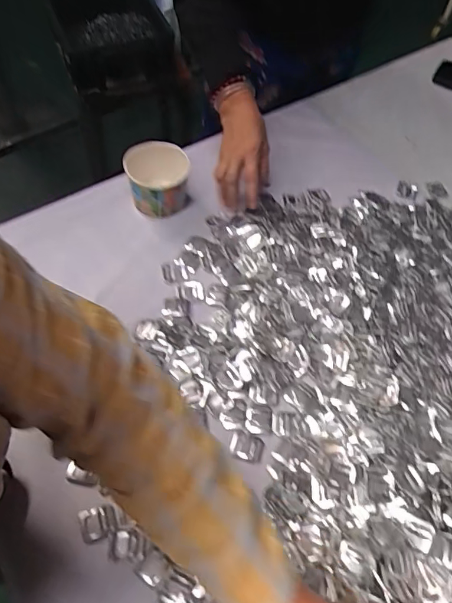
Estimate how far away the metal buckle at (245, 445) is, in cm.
53.7
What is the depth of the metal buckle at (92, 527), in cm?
48.1
